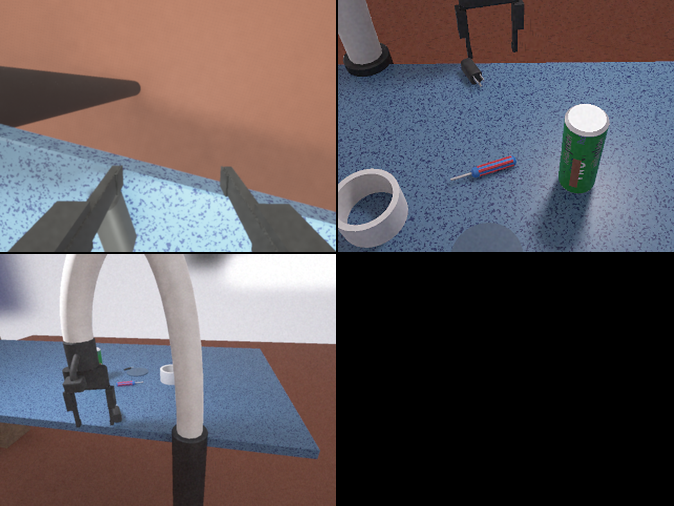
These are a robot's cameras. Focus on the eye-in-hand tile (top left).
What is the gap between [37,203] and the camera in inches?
7.03

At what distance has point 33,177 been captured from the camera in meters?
0.173

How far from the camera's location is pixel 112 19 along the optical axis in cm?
100.4

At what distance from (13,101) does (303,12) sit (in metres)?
1.321

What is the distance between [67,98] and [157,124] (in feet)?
2.628

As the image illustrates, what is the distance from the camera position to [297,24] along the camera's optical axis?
38.50 inches

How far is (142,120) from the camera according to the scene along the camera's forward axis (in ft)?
3.704

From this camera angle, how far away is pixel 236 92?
1071mm

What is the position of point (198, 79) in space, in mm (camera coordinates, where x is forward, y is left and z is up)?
(1063, -181, 274)

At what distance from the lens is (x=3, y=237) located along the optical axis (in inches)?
7.41

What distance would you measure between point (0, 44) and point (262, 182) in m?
1.812

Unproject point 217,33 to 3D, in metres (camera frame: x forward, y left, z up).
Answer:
(1.003, -0.278, 0.522)

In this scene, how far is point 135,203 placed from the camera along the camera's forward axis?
0.573 ft

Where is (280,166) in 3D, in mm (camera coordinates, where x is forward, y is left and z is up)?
(1162, -697, -243)

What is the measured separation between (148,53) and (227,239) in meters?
1.025

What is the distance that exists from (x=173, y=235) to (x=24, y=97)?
252mm

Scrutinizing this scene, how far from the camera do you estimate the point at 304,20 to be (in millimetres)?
972
